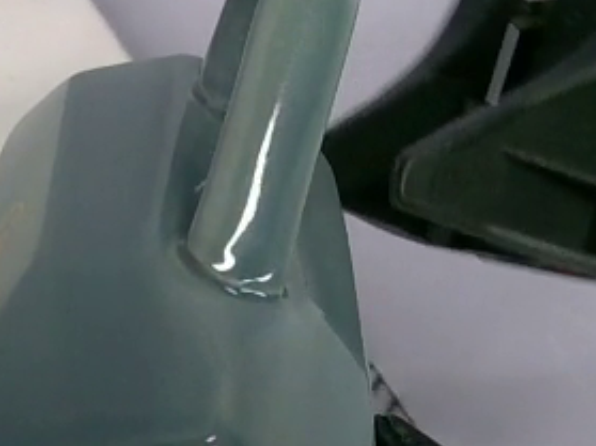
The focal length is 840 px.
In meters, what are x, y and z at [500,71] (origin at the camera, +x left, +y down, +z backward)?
(-0.067, -0.050, -0.299)

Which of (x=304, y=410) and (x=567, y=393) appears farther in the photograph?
(x=567, y=393)

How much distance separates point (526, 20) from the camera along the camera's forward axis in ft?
1.00

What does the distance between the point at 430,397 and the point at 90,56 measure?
461mm

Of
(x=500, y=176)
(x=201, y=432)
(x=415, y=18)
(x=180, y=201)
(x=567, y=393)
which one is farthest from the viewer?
(x=567, y=393)

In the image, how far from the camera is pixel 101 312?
4.20 inches

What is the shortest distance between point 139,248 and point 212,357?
2.1 centimetres

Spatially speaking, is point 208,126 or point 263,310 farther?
point 208,126

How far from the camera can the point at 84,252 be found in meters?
0.12

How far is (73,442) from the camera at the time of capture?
94 mm

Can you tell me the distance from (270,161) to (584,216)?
0.533 feet

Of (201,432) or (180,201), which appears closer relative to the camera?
(201,432)

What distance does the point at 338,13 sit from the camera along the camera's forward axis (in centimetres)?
12.4

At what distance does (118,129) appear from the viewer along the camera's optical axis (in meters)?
0.14

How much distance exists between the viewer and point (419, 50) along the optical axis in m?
0.72

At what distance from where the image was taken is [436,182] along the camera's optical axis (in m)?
0.22

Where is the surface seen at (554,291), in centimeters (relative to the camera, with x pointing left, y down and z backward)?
(-21.9, 6.1, -75.6)

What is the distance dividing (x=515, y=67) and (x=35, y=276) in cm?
23.1

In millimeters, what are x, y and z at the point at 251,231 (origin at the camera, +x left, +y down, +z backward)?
(6, 1, -113)

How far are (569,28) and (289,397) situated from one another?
221 mm

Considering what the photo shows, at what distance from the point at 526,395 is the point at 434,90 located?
587 millimetres

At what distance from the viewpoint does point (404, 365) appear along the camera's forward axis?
33.17 inches

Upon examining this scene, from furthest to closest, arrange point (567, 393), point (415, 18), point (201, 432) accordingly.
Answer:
point (567, 393), point (415, 18), point (201, 432)
